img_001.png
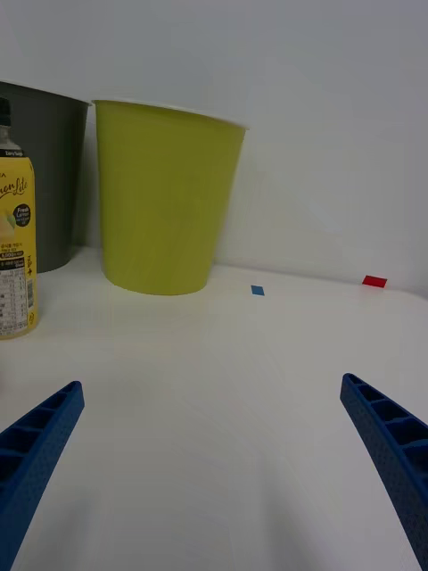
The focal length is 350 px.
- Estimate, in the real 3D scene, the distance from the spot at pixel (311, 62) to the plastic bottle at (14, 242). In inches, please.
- around 19.0 inches
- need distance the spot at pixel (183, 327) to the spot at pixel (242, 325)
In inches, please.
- around 3.0 inches
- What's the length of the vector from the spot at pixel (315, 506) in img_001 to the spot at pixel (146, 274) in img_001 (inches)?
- around 12.8 inches
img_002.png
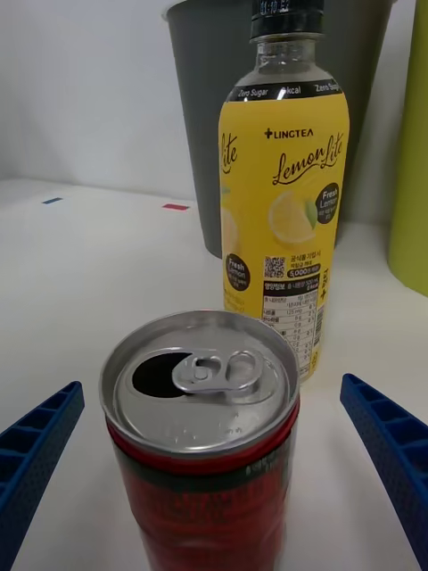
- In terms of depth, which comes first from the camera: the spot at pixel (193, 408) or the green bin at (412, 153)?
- the spot at pixel (193, 408)
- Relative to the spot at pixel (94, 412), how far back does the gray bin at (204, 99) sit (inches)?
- around 3.2 inches
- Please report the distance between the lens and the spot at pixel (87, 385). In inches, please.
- around 9.1 inches
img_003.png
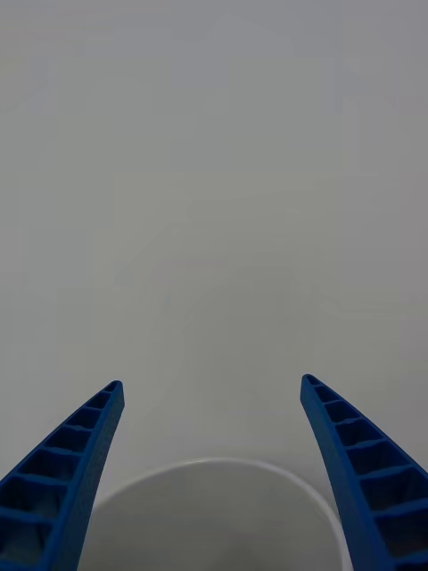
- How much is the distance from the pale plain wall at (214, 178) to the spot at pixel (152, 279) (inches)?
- around 4.9 inches
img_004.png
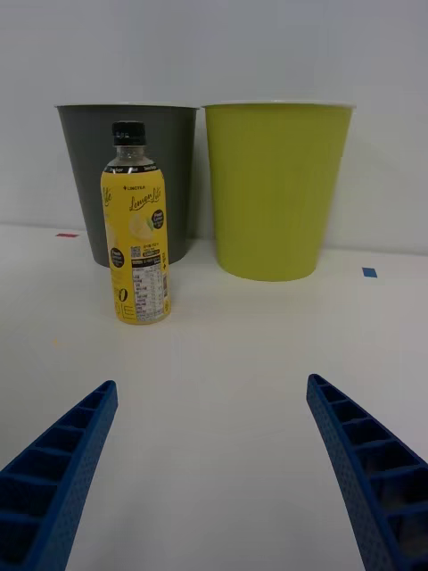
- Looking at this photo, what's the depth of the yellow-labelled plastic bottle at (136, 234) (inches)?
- around 13.5 inches
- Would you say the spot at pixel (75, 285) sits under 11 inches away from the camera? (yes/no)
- no
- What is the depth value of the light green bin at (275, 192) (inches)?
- around 17.4 inches
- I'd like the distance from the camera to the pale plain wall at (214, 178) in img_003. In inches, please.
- around 14.1 inches
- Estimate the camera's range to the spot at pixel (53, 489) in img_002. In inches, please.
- around 6.8 inches
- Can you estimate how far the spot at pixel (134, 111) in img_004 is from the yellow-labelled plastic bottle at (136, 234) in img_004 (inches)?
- around 6.9 inches
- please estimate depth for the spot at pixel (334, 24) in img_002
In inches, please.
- around 9.5 inches
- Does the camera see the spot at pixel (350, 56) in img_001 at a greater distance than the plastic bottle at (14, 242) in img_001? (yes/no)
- yes
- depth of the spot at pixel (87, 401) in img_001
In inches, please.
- around 10.6 inches
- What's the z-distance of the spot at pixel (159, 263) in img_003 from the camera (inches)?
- around 14.8 inches
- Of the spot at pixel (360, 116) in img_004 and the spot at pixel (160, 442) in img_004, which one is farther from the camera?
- the spot at pixel (360, 116) in img_004
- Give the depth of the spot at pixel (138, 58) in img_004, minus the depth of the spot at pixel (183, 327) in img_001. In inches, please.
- 6.1 inches
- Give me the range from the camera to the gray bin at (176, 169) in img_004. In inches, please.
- around 19.5 inches
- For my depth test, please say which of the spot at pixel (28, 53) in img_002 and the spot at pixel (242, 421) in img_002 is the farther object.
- the spot at pixel (28, 53) in img_002
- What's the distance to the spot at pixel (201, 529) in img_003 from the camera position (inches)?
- around 12.4 inches
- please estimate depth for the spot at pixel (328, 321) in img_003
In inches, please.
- around 13.2 inches
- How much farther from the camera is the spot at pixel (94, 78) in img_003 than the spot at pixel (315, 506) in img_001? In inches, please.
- 6.3 inches
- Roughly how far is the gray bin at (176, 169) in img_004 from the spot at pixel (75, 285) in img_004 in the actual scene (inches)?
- around 8.5 inches
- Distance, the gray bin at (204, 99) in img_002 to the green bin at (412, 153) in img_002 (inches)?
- around 6.9 inches
